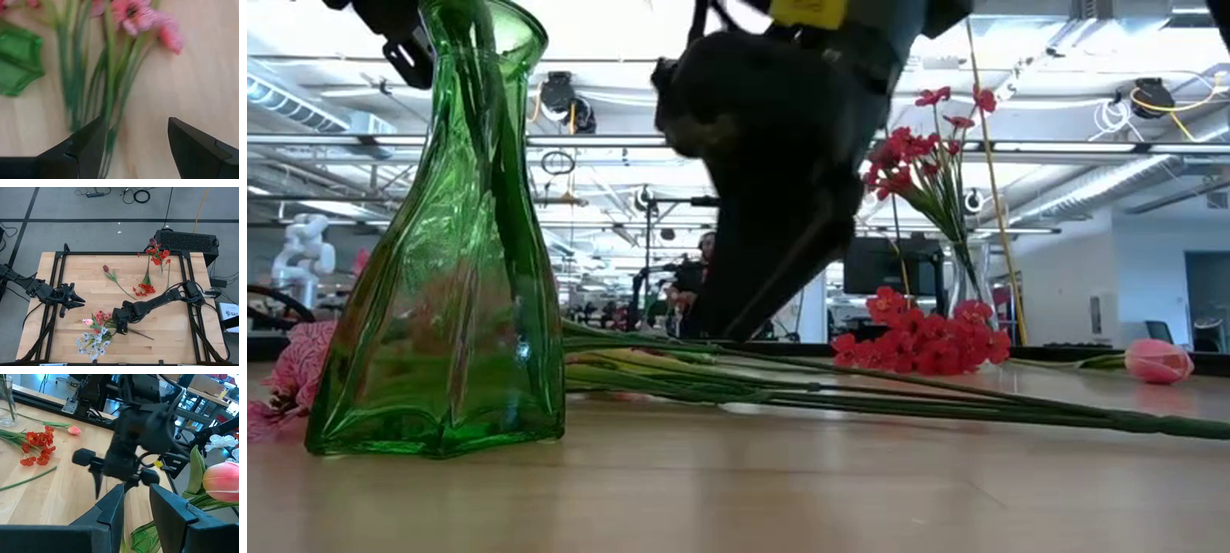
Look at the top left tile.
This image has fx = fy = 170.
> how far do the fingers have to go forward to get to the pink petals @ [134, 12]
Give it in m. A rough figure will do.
That'd be 0.05 meters.
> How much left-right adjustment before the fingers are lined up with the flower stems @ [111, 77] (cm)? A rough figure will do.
For the flower stems @ [111, 77]: 2 centimeters to the left.
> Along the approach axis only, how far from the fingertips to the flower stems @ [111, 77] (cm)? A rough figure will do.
The flower stems @ [111, 77] is 4 centimeters ahead.
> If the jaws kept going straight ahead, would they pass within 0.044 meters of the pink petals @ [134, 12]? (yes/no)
No
